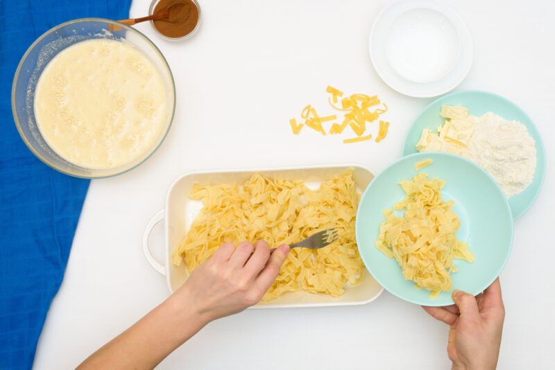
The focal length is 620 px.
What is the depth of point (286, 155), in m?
0.92
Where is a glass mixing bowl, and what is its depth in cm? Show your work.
Location: (50, 51)
Edge pixels: (21, 137), (141, 33)
Apparent span = √((141 − 21)² + (137 − 33)²) = 159 px
Actual span ≈ 22.8 cm
Depth = focal length × actual span / apparent span = 620 × 22.8 / 159 = 88.9 cm
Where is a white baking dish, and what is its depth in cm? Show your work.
Location: (190, 208)
Edge pixels: (157, 213), (381, 287)
Apparent span = √((381 − 157)² + (287 − 213)²) = 236 px
Actual span ≈ 33.3 cm
Depth = focal length × actual span / apparent span = 620 × 33.3 / 236 = 87.5 cm
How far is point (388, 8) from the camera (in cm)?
90.2
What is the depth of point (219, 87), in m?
0.93
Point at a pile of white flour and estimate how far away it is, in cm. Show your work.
Location: (504, 152)
Edge pixels: (481, 116), (526, 186)
Apparent span = √((526 − 481)² + (186 − 116)²) = 83 px
Actual span ≈ 11.6 cm
Depth = focal length × actual span / apparent span = 620 × 11.6 / 83 = 86.7 cm
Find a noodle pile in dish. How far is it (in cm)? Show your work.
Location: (280, 227)
Edge pixels: (197, 216), (355, 241)
Apparent span = √((355 − 197)² + (241 − 216)²) = 160 px
Actual span ≈ 22.6 cm
Depth = focal length × actual span / apparent span = 620 × 22.6 / 160 = 87.6 cm
